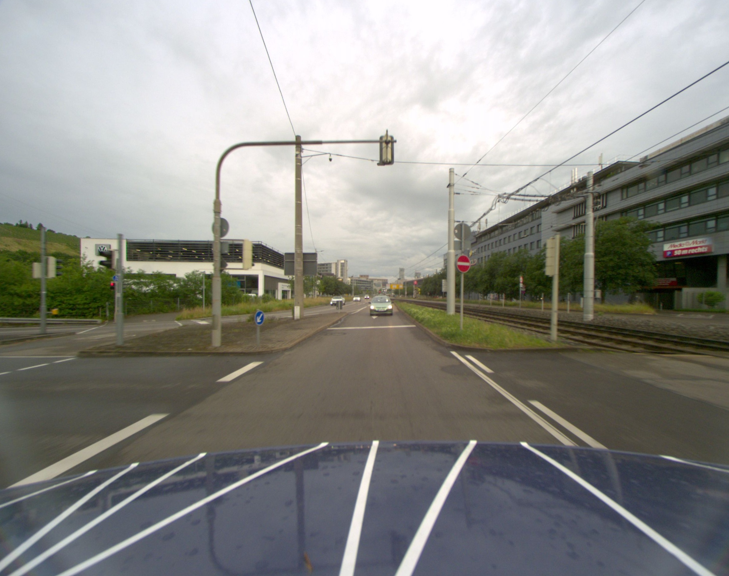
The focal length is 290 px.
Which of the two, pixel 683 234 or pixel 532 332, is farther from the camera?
pixel 683 234

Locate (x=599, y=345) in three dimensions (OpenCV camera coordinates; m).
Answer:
(8.41, 2.06, 9.89)

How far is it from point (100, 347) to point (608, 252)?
133ft

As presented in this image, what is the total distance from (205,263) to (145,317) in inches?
1568

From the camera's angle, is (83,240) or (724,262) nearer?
(724,262)

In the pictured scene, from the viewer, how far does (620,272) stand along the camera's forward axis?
29181 mm

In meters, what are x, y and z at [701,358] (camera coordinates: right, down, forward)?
(8.61, 1.81, 6.94)

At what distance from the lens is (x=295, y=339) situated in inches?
421

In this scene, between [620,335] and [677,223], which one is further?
[677,223]

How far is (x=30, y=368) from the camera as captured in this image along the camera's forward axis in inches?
288

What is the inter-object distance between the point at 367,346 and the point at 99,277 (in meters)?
23.3

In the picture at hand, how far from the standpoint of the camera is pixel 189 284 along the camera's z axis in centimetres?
3141

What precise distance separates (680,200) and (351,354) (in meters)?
47.2

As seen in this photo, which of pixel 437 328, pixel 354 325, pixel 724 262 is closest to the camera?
pixel 437 328

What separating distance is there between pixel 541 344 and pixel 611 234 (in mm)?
31707

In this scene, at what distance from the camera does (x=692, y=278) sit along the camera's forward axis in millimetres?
35704

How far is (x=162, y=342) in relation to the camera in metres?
10.1

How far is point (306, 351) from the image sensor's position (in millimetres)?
8710

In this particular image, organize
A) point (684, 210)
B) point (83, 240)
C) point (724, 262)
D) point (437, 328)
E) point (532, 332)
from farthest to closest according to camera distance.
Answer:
point (83, 240) > point (684, 210) > point (724, 262) > point (532, 332) > point (437, 328)

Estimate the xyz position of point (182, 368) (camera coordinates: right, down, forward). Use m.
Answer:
(-4.32, 1.93, 7.01)

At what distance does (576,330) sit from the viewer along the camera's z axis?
13.6 metres

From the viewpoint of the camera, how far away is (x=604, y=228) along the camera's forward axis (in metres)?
31.1

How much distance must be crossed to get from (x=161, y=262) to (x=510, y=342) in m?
70.7
